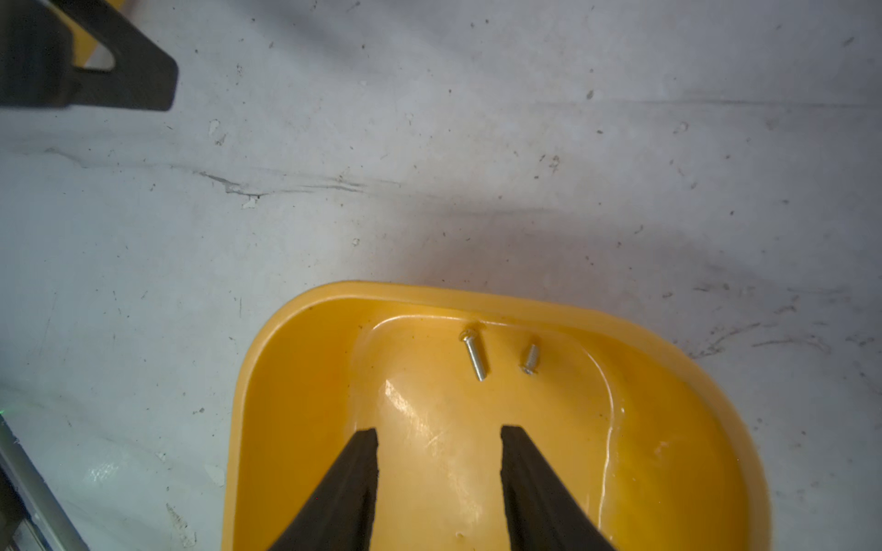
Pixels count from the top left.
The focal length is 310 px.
Tell me the along-axis distance from the gripper's tips to the tiny silvery-grey metal screw at pixel (470, 337). Answer in cm.
Answer:
approx. 6.2 cm
Does the hand's line of travel pass the tiny silvery-grey metal screw at pixel (470, 337) at a distance of 4 cm or less? (Y/N)
Answer:
Y
How much lateral travel brings the tool tip in line with the shallow bright yellow plastic tub at pixel (356, 358) (cm)?
Answer:
left: 4.5 cm
How far forward, along the gripper's axis, is the shallow bright yellow plastic tub at pixel (356, 358) from the tips of the jaws (cm)?
Answer:
approx. 7.0 cm
